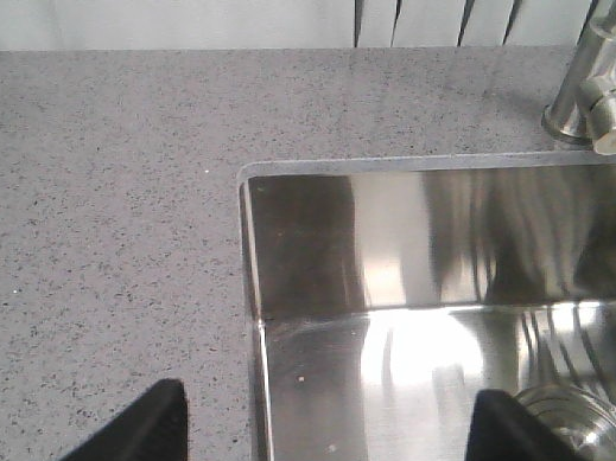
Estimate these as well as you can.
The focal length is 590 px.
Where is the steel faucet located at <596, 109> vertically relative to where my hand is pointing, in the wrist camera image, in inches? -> Up 0.5 inches.
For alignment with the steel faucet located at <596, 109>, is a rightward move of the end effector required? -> Yes.
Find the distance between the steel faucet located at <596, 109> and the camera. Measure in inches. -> 17.5 inches.
